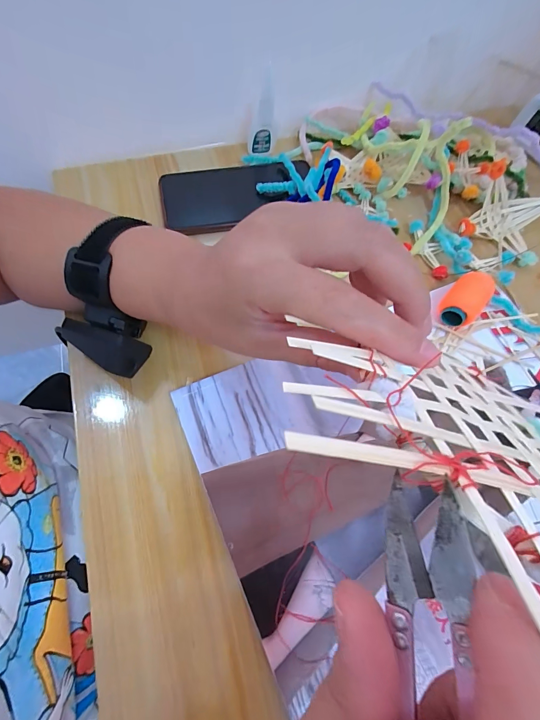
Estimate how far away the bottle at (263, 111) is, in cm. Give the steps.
Endpoints: (268, 65), (267, 154)
True size: about 9.5 cm
Size in the image = sqrt((268 - 267)^2 + (154 - 65)^2) = 89 px
Focal length: about 330 px
Depth = focal length * true size / size in the image = 330 * 9.5 / 89 = 35.2 cm
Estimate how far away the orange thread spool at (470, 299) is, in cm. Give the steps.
Endpoints: (487, 273), (445, 325)
True size: about 5.9 cm
Size in the image = sqrt((487 - 445)^2 + (325 - 273)^2) = 67 px
Depth = focal length * true size / size in the image = 330 * 5.9 / 67 = 29.1 cm
